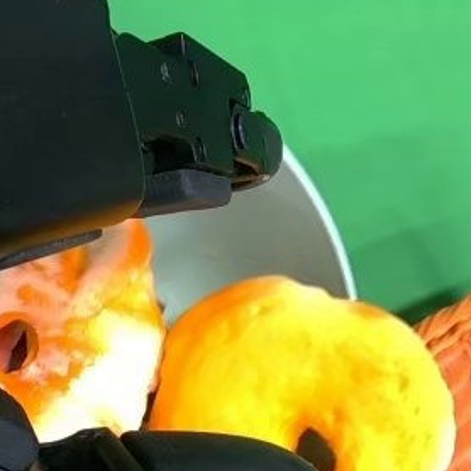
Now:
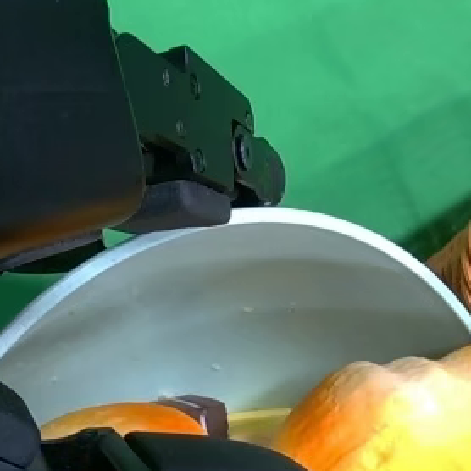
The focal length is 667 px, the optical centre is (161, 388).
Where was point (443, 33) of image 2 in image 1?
[404, 178]
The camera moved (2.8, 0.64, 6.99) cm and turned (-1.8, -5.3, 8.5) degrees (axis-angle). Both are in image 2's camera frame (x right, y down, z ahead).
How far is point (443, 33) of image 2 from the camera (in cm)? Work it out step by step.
In image 1: (404, 178)
Lens distortion: too large to triangulate
Depth by eye ≈ 31.8 cm
